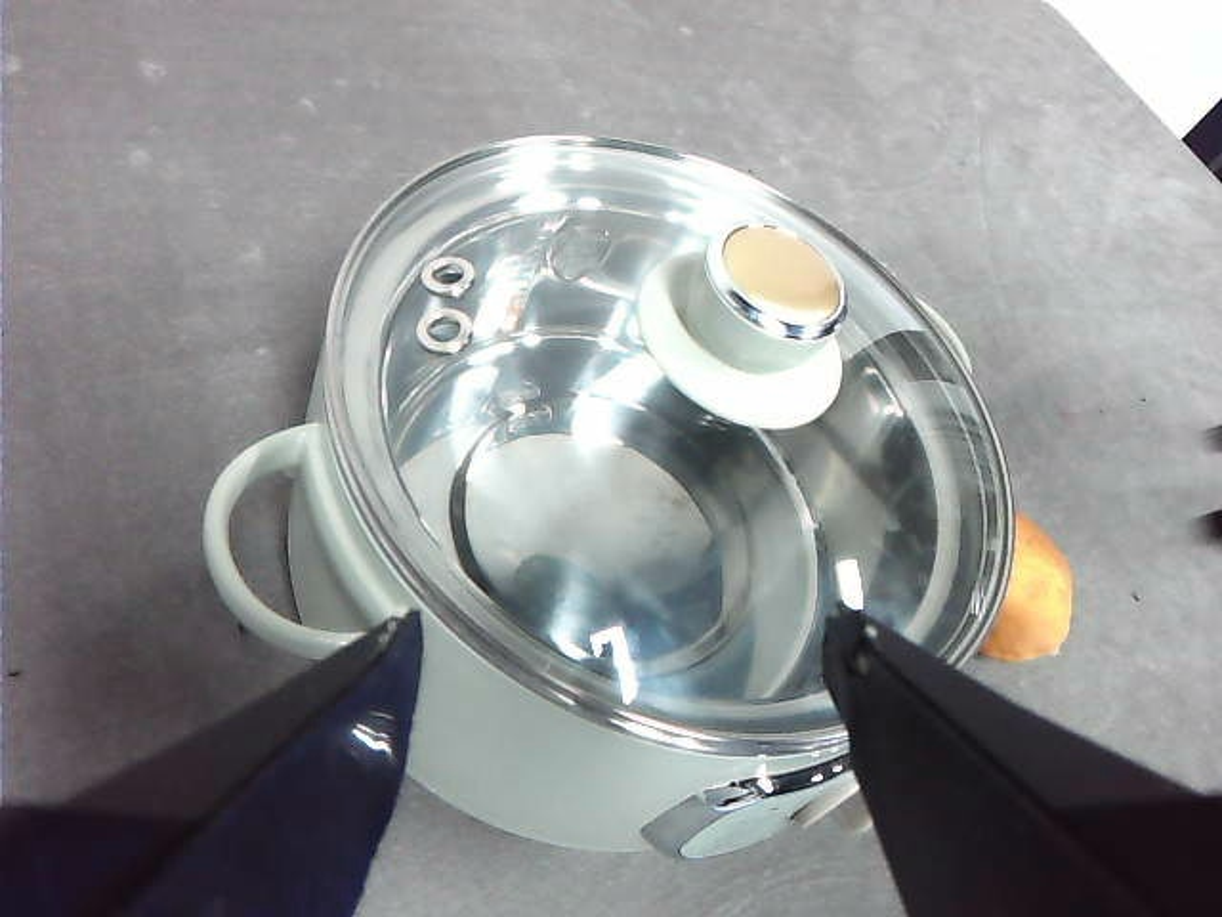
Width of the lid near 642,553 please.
My estimate is 23.2 centimeters.
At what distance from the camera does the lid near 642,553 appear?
Close to 39.2 centimeters.
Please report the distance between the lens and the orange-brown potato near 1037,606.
41.5 centimeters, roughly.
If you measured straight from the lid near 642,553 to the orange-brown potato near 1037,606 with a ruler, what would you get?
The distance is about 19.2 centimeters.
